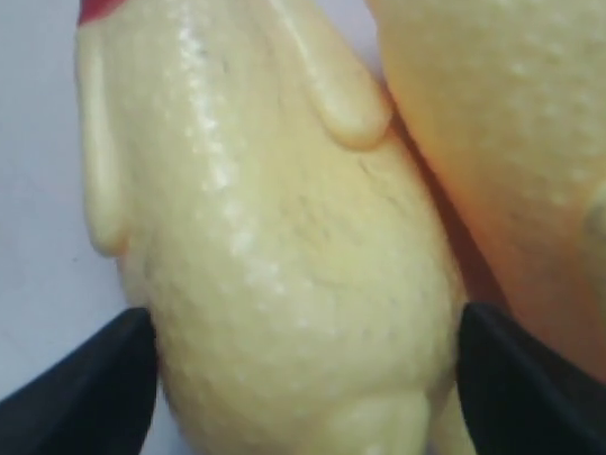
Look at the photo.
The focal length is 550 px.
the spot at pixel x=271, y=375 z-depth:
98 mm
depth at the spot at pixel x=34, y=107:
163 mm
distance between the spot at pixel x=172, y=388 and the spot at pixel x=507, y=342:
63 mm
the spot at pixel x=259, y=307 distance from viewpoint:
100 mm
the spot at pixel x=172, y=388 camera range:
110 mm
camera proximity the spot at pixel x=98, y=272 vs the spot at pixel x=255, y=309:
The spot at pixel x=255, y=309
